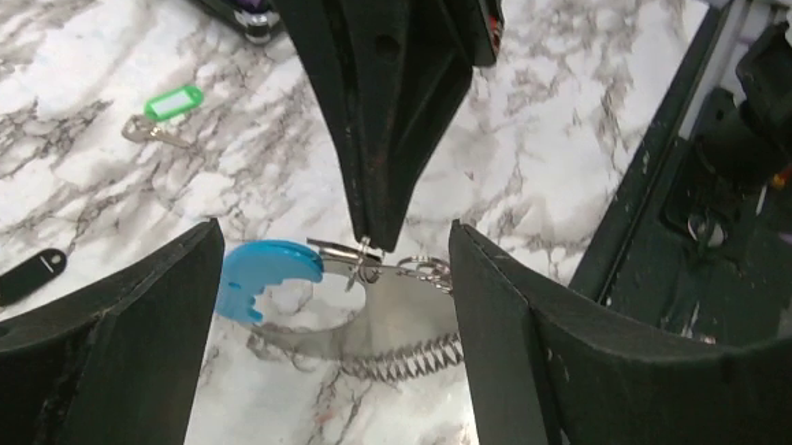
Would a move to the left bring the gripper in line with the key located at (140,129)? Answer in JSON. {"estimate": true}
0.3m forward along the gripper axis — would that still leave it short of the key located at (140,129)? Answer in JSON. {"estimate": false}
